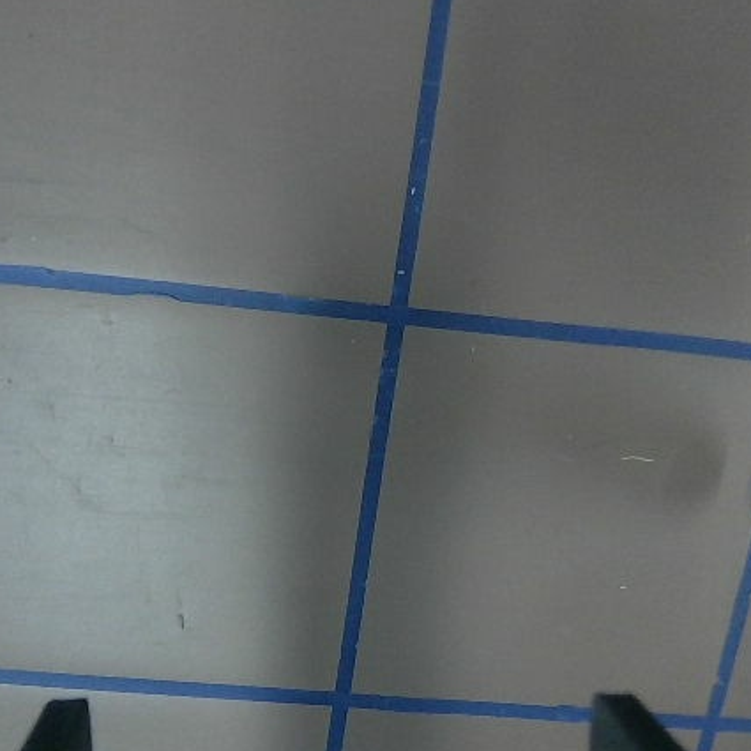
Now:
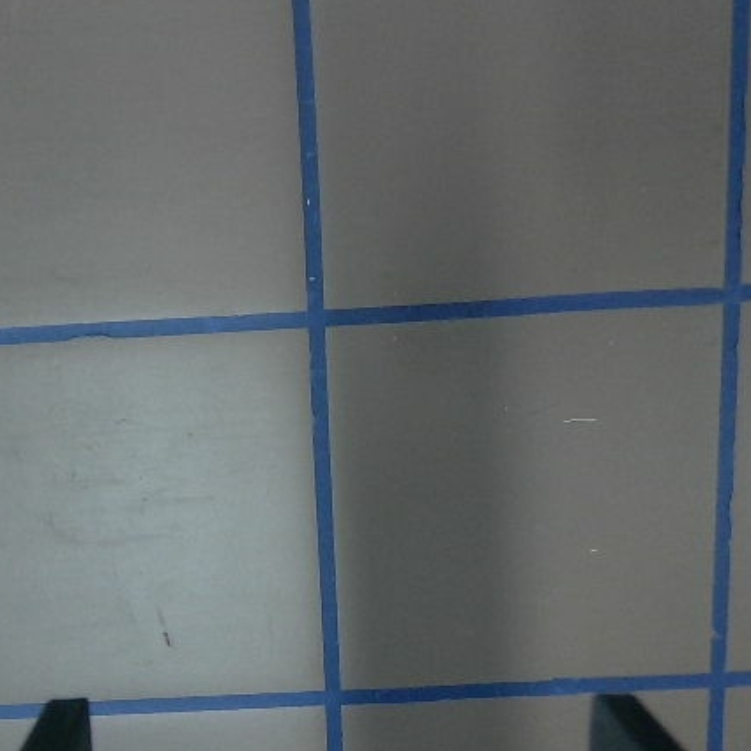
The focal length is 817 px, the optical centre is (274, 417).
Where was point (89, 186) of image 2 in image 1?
[180, 131]
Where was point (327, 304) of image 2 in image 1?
[412, 302]
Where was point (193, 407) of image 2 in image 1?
[252, 387]
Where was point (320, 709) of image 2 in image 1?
[326, 709]
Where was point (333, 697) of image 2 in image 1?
[341, 698]
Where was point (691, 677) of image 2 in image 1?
[687, 717]
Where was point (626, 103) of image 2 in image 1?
[750, 146]
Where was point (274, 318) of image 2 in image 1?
[354, 308]
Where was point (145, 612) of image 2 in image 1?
[164, 591]
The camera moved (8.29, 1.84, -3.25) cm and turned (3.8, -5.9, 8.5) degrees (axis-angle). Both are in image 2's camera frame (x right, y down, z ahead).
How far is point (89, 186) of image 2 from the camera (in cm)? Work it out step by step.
Match in image 1: (180, 131)
Lens distortion: small
Corrected for the turn = (180, 131) rotated by (-3.8, 5.9, -8.5) degrees = (229, 203)
Parallax in x = 229 - 89 = 140 px
Pixels from centre = 229 - 274 = -45 px
Depth = (focal length × move right - pixels from centre × move ahead) / parallax = (817 × 8.29 - (-45) × (-3.25)) / 140 = (6772.93 - 146.25) / 140 = 6626.68 / 140 = 47.3 cm
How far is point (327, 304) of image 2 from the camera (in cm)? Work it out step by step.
Match in image 1: (412, 302)
Lens distortion: small
Corrected for the turn = (412, 302) rotated by (-3.8, 5.9, -8.5) degrees = (484, 329)
Parallax in x = 484 - 327 = 157 px
Pixels from centre = 484 - 274 = 210 px
Depth = (focal length × move right - pixels from centre × move ahead) / parallax = (817 × 8.29 - 210 × (-3.25)) / 157 = (6772.93 - (-682.5)) / 157 = 7455.43 / 157 = 47.5 cm
